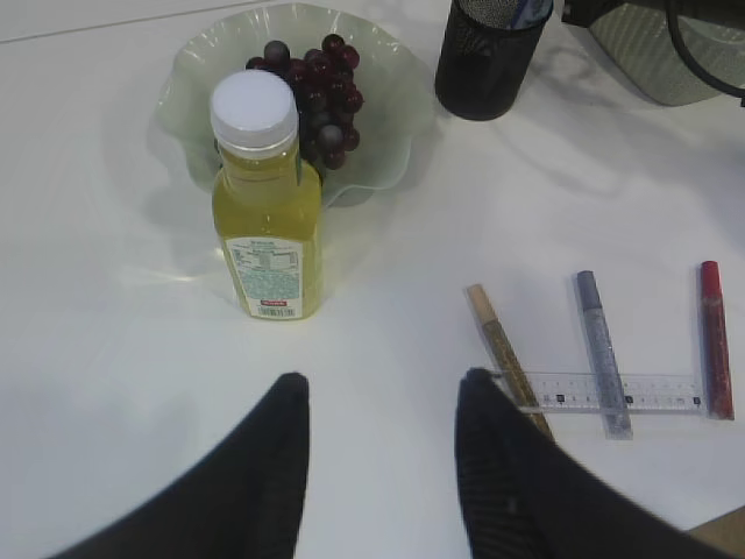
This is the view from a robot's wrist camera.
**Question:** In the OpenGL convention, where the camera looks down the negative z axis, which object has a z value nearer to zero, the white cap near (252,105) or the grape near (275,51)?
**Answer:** the white cap

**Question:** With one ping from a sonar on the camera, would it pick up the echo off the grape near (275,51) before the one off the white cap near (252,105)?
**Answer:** no

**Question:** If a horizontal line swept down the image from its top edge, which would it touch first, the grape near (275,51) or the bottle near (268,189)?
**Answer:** the grape

